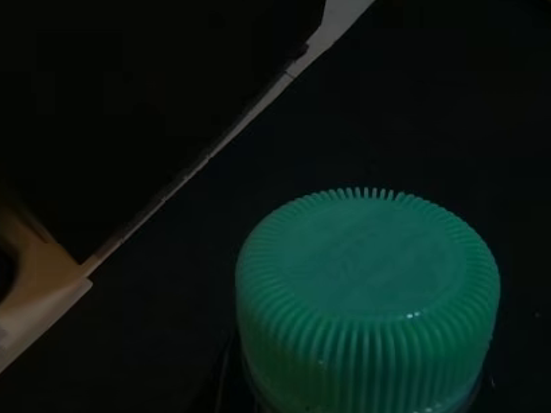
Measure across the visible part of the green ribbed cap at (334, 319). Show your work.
True size ≈ 3.1 cm
Endpoints: (238, 319), (493, 319)
Size in pixels = 493 - 238 = 255 px
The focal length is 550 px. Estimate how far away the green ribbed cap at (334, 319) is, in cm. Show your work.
Distance = focal length * true size / size in pixels = 550 * 3.1 / 255 = 6.7 cm
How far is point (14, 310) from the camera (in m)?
0.560
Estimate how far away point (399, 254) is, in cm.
6.9
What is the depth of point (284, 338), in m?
0.062
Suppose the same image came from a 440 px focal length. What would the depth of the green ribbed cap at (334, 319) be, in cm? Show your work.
Distance = focal length * true size / size in pixels = 440 * 3.1 / 255 = 5.3 cm
